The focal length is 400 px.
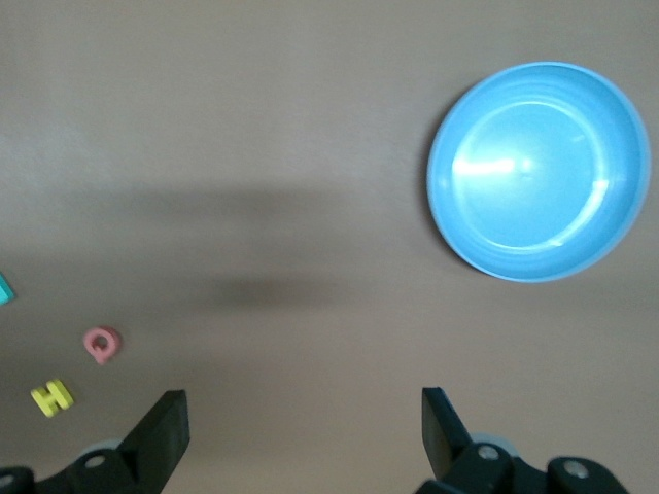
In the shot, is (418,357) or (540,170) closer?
(540,170)

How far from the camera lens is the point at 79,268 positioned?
0.41m

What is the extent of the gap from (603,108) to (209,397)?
48.2 centimetres

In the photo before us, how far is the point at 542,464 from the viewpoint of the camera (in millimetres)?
437

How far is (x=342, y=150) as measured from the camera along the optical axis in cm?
38.3

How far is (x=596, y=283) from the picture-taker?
0.40 meters

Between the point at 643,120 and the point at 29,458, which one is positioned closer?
the point at 643,120

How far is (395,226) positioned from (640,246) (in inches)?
9.72

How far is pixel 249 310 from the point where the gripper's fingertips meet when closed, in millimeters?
258

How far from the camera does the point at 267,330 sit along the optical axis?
414 mm

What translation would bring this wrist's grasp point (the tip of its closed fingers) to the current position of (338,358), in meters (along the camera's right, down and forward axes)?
(0.018, 0.056, 0.255)

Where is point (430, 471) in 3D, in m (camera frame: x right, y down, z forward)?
(0.111, 0.249, 0.441)

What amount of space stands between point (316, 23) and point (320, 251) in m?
0.21

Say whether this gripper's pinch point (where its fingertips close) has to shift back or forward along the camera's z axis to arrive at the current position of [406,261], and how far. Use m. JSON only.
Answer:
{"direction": "forward", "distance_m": 0.237}

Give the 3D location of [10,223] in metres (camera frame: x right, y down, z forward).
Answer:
(-0.324, -0.025, 0.399)

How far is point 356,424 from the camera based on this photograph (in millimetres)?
431

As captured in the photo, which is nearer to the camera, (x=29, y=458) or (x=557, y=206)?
(x=557, y=206)

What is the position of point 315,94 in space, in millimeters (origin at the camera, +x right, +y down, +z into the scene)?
(-15, -146, 374)

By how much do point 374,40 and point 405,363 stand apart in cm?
32.0

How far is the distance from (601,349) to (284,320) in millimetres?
333

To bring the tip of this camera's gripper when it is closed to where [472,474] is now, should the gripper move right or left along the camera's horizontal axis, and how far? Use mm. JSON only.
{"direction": "right", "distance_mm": 45}

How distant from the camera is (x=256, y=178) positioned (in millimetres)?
388

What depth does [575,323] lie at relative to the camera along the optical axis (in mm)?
409

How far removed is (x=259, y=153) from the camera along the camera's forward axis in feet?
1.26

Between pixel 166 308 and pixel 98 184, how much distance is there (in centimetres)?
14.0
